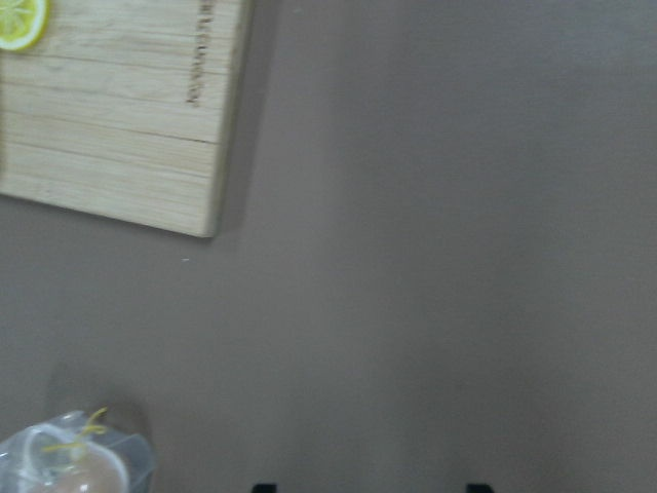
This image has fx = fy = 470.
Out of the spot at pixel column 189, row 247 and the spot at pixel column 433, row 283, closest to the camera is the spot at pixel column 433, row 283.
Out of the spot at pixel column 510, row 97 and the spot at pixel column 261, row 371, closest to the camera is the spot at pixel column 510, row 97.
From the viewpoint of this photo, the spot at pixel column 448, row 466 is 0.298 meters away.
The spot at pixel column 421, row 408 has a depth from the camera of 0.301 meters.
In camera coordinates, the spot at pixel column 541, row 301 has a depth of 0.275 meters.
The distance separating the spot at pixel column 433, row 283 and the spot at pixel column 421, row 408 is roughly 0.080 meters.
